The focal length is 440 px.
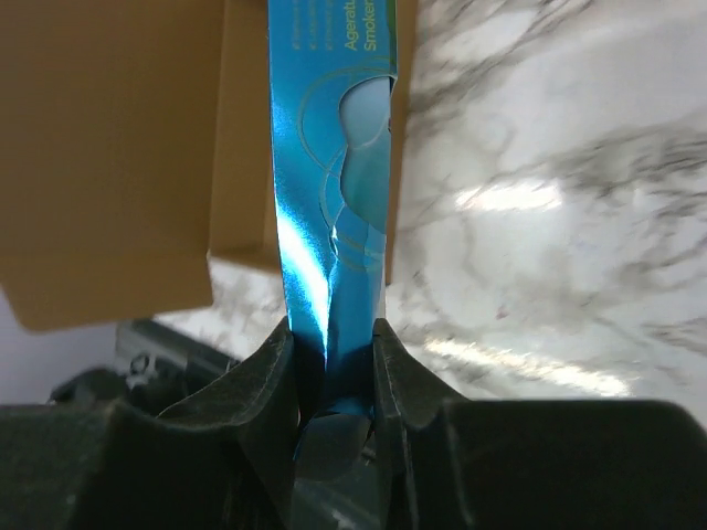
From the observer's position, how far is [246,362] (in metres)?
0.100

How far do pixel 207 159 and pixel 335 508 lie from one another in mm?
343

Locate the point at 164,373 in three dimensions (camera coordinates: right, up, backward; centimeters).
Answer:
(-26.2, -14.5, -58.6)

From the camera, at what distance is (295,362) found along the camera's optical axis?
0.114 meters

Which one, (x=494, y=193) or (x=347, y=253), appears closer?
(x=347, y=253)

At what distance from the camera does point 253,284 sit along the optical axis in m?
0.482

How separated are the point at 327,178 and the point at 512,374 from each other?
21.9 cm

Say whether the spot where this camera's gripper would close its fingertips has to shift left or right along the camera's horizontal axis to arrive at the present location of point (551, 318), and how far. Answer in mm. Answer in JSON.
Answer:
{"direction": "right", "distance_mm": 123}

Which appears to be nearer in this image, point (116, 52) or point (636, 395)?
point (636, 395)

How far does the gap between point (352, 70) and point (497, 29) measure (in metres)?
0.220

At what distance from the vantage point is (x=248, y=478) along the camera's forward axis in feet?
0.218

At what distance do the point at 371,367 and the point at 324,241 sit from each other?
0.119 feet

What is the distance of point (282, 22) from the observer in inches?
4.19

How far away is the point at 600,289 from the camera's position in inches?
9.48

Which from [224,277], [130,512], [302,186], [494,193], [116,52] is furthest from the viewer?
[224,277]

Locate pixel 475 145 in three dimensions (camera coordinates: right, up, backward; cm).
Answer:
(8.0, 8.2, -29.1)

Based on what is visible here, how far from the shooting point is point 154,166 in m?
0.364

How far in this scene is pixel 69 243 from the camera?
0.321 m

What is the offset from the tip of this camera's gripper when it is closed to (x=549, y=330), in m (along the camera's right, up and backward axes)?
(0.123, -0.019, -0.112)

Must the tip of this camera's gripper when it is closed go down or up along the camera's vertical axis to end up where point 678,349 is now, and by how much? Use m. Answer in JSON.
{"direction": "down", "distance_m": 0.022}

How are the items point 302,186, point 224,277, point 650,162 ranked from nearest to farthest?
point 302,186
point 650,162
point 224,277

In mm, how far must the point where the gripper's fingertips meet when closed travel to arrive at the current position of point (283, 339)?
35

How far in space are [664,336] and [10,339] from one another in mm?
845

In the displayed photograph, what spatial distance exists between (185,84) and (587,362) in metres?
0.376

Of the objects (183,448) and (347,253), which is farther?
(347,253)

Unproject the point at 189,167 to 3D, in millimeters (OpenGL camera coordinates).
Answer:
(-151, 91, -391)

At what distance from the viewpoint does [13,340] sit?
682 millimetres
